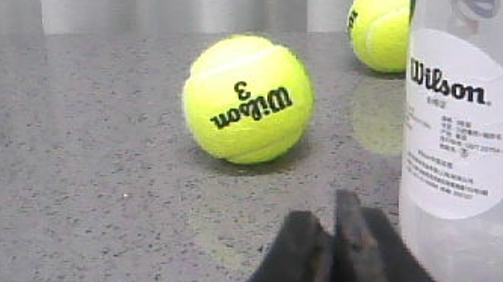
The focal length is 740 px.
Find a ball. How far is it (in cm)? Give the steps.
Pixel: (246, 94)
Edges: (188, 78), (307, 122)
Size in the image = √((307 - 188)² + (122 - 78)²) = 127 px
True size ≈ 6.5 cm
Depth = focal length × true size / size in the image = 740 × 6.5 / 127 = 37.9 cm
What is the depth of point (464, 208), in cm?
26.2
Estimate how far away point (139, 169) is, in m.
0.389
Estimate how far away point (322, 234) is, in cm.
11.4
